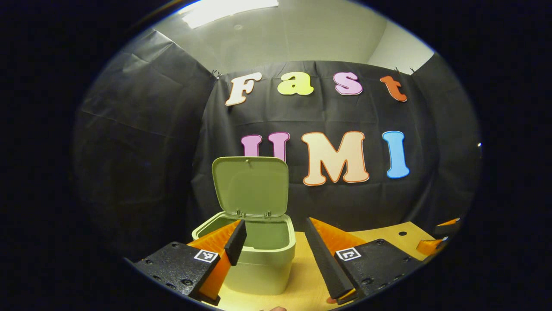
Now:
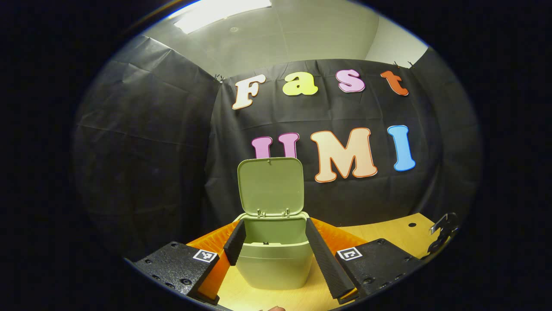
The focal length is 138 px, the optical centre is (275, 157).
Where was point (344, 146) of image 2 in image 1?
[336, 149]
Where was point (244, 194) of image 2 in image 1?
[222, 192]
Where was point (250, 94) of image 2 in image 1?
[244, 91]
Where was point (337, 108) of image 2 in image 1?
[331, 110]
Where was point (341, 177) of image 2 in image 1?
[330, 181]
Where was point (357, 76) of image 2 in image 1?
[355, 79]
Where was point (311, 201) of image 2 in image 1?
[297, 204]
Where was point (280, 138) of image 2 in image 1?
[270, 137]
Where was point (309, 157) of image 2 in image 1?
[299, 158]
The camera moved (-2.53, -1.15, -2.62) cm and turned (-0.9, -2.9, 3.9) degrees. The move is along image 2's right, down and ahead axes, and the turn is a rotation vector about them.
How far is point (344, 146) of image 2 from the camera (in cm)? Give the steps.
In image 1: (336, 149)
Lens distortion: too large to triangulate
Estimated depth ≈ 64.8 cm
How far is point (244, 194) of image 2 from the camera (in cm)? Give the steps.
In image 1: (222, 192)
Lens distortion: too large to triangulate
Estimated depth ≈ 38.6 cm
